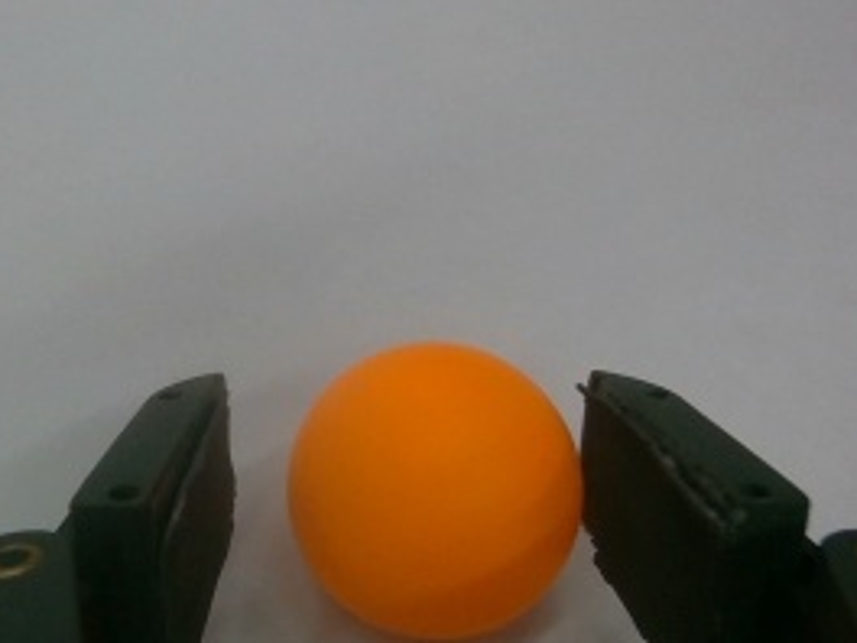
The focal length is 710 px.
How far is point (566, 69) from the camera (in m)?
0.188
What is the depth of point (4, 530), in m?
0.110
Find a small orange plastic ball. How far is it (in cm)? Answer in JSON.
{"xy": [436, 488], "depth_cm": 8.3}
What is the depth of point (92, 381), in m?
0.125
